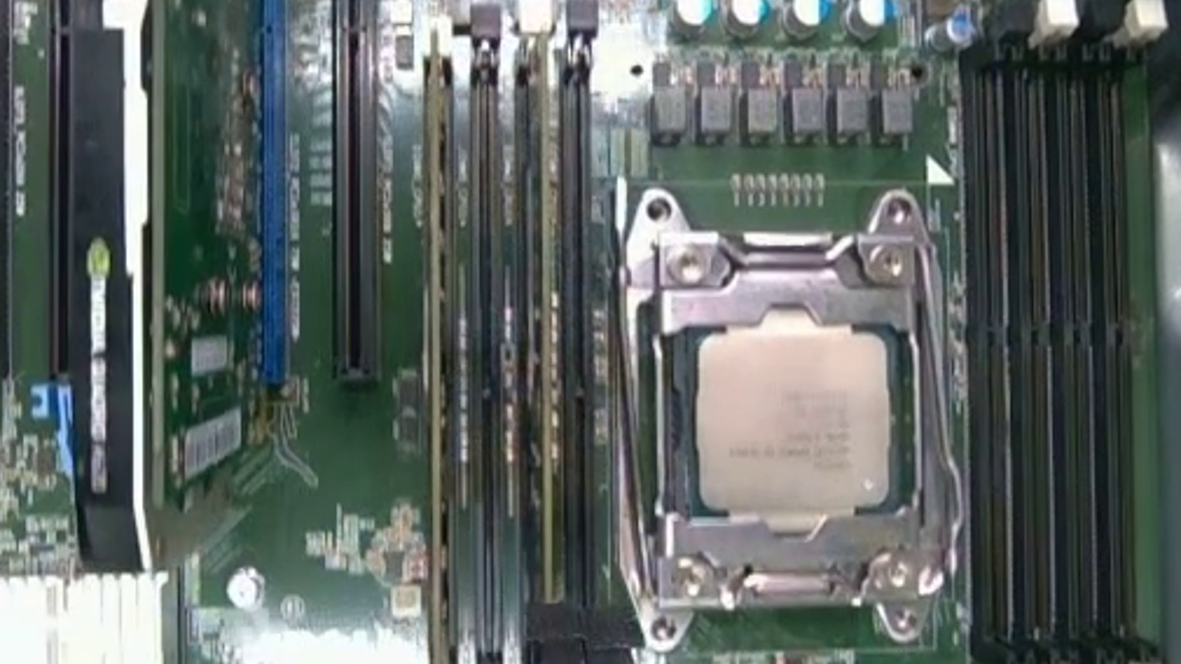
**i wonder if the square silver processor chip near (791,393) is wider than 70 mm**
No.

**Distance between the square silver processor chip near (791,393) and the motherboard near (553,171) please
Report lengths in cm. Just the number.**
7.2

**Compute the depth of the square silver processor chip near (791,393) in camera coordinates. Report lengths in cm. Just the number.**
20.5

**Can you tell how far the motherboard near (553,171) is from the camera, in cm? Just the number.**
20.9

